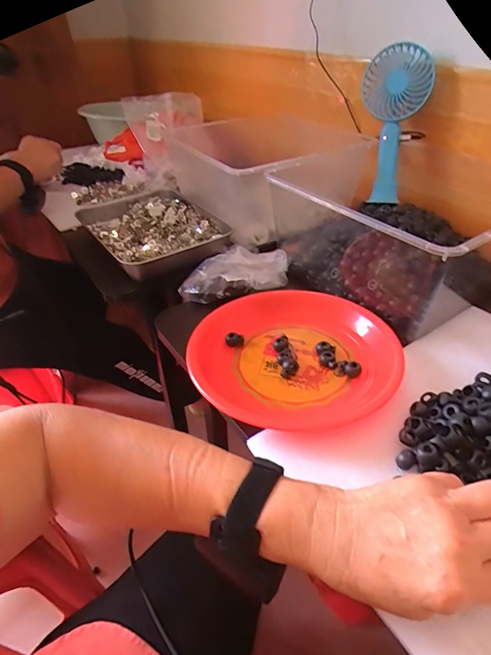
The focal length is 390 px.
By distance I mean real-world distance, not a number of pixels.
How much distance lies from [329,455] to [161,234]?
49.0 cm

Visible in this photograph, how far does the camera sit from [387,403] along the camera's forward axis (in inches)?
14.55

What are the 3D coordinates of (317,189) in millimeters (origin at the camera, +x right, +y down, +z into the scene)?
(132, -253, 716)

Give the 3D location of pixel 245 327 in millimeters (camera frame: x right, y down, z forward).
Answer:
(0, 0, 486)

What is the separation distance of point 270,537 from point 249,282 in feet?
1.181

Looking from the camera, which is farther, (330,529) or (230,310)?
(230,310)

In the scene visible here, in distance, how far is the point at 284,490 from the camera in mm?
270

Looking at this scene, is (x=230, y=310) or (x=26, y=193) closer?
(x=230, y=310)

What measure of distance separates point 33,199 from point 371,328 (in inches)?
26.54

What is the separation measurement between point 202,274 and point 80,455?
0.332 m

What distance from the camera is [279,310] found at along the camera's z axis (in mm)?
505

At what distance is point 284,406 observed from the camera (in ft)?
1.275

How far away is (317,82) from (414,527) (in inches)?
33.36

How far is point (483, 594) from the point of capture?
0.216 m

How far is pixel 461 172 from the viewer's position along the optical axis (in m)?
0.614

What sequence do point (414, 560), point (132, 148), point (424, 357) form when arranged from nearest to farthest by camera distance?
point (414, 560), point (424, 357), point (132, 148)

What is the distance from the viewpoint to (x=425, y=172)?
0.688 meters

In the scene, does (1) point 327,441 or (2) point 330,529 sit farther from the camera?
(1) point 327,441

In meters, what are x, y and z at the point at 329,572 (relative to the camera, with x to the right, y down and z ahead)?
(0.053, 0.154, 0.246)

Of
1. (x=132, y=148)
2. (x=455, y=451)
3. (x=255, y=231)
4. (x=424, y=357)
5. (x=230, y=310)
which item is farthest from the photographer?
(x=132, y=148)

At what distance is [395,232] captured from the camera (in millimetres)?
394

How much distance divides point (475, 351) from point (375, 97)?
413mm

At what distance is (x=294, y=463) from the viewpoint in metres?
0.354
